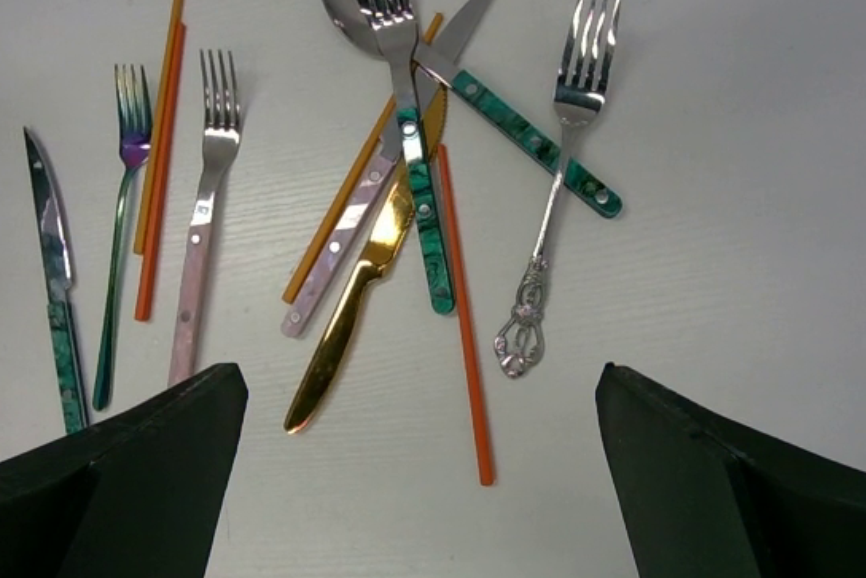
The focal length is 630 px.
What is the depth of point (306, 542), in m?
0.348
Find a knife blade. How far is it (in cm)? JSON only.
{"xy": [392, 225], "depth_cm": 35.0}
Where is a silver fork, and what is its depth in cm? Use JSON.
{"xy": [583, 77], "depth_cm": 33.0}
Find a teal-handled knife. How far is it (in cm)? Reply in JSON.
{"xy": [56, 253], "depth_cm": 39.3}
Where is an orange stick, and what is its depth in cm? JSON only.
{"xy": [483, 451], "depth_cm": 32.9}
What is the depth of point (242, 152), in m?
0.375
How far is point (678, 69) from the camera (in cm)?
32.9
